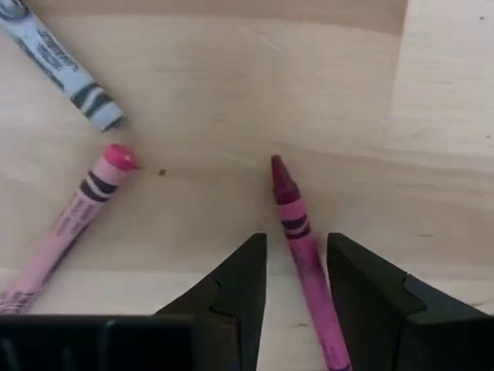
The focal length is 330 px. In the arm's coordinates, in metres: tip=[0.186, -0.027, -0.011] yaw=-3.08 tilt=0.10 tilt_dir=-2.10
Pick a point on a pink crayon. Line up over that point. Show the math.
Pink crayon: at (64, 232)
Where the gripper would land: (300, 244)
Error right in the image: about -0.072 m
Error up in the image: about 0.007 m
Image right, in the arm's axes = (cos(yaw), sin(yaw)) = (cos(-3.08), sin(-3.08)) = (-0.998, -0.062)
Image up, in the arm's axes = (-sin(yaw), cos(yaw)) = (0.062, -0.998)
Move = error right * image right + error up * image up = -0.072 * (-0.998, -0.062) + 0.007 * (0.062, -0.998) = (0.072, -0.003) m
Target = tip + move = (0.186, -0.027) + (0.072, -0.003) = (0.258, -0.030) m
Length of the move = sqrt(0.072^2 + (-0.003)^2) = 0.072 m
Lined up before the move (within 0.02 m)? 0.072 >= 0.02, so no
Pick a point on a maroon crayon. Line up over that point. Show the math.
Maroon crayon: at (286, 201)
Where the gripper would land: (300, 244)
Error right in the image: about -0.005 m
Error up in the image: about 0.016 m
Image right, in the arm's axes = (cos(yaw), sin(yaw)) = (cos(-3.08), sin(-3.08)) = (-0.998, -0.062)
Image up, in the arm's axes = (-sin(yaw), cos(yaw)) = (0.062, -0.998)
Move = error right * image right + error up * image up = -0.005 * (-0.998, -0.062) + 0.016 * (0.062, -0.998) = (0.006, -0.016) m
Target = tip + move = (0.186, -0.027) + (0.006, -0.016) = (0.192, -0.043) m
Length of the move = sqrt(0.006^2 + (-0.016)^2) = 0.017 m
Lined up before the move (within 0.02 m)? 0.017 < 0.02, so yes
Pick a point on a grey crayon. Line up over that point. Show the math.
Grey crayon: at (55, 62)
Where the gripper would land: (300, 244)
Error right in the image: about -0.066 m
Error up in the image: about 0.055 m
Image right, in the arm's axes = (cos(yaw), sin(yaw)) = (cos(-3.08), sin(-3.08)) = (-0.998, -0.062)
Image up, in the arm's axes = (-sin(yaw), cos(yaw)) = (0.062, -0.998)
Move = error right * image right + error up * image up = -0.066 * (-0.998, -0.062) + 0.055 * (0.062, -0.998) = (0.069, -0.051) m
Target = tip + move = (0.186, -0.027) + (0.069, -0.051) = (0.255, -0.078) m
Length of the move = sqrt(0.069^2 + (-0.051)^2) = 0.086 m
Lined up before the move (within 0.02 m)? 0.086 >= 0.02, so no
